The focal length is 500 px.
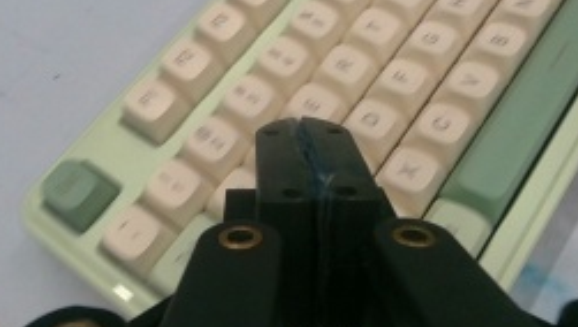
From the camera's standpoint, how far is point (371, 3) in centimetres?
18.4

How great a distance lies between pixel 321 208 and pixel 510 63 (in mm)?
108

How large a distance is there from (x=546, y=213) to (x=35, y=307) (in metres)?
0.17

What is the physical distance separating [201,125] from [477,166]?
0.09 metres

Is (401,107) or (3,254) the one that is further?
(3,254)

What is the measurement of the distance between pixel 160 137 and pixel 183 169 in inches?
0.74

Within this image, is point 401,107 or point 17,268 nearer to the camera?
point 401,107

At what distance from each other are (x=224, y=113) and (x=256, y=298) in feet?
0.35

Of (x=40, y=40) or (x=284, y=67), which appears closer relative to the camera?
(x=284, y=67)

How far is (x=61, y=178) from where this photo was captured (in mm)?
153

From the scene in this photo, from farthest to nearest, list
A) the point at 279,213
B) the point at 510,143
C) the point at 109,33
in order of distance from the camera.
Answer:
the point at 109,33 → the point at 510,143 → the point at 279,213

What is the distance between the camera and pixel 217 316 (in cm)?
6.1

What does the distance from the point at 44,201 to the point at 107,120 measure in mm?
34

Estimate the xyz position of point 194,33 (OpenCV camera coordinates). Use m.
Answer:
(-0.033, -0.046, 0.178)

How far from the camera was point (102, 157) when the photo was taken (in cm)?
16.6

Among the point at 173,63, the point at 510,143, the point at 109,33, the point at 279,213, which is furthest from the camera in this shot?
the point at 109,33

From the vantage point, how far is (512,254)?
140 millimetres

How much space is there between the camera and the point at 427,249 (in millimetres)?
76

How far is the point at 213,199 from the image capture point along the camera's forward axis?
150mm

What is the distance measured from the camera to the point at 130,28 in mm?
241

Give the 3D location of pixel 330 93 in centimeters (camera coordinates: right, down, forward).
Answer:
(1.3, -2.3, 16.4)

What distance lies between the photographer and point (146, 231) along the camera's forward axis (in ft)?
0.47

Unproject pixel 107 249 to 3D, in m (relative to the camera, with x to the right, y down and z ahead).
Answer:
(-0.054, 0.026, 0.145)
